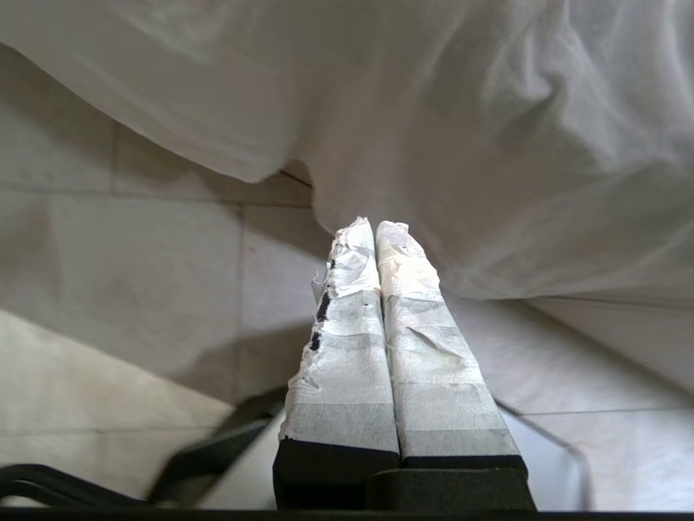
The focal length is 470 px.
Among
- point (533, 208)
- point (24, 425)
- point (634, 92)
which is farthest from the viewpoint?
point (24, 425)

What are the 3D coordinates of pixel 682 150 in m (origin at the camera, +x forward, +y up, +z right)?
(0.300, 0.069, 0.211)

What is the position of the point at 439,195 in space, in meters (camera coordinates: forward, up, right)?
(0.385, 0.053, 0.075)

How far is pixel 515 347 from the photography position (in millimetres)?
799

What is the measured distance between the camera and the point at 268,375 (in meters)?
0.70

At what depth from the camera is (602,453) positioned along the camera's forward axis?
0.84m

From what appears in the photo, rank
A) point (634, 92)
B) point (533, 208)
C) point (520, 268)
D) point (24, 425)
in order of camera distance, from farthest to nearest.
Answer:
point (24, 425), point (520, 268), point (533, 208), point (634, 92)

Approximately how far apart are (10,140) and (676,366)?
991 millimetres

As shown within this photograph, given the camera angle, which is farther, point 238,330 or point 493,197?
point 238,330

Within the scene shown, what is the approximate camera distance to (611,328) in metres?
0.66

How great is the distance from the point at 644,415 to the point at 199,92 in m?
0.91

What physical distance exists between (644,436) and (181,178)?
90.6 cm

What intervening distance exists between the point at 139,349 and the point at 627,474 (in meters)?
0.86

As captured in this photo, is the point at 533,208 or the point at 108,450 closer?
the point at 533,208

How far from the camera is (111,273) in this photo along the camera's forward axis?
0.65 metres

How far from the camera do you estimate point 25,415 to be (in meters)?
0.62

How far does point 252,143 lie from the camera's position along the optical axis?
1.273 ft

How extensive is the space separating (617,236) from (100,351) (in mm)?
637

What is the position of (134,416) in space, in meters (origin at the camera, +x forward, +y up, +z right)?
(0.658, -0.223, -0.303)

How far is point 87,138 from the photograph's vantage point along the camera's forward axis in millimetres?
624

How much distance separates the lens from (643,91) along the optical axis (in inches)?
11.56

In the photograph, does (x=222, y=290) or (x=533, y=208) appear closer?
(x=533, y=208)

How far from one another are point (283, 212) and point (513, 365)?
18.22 inches
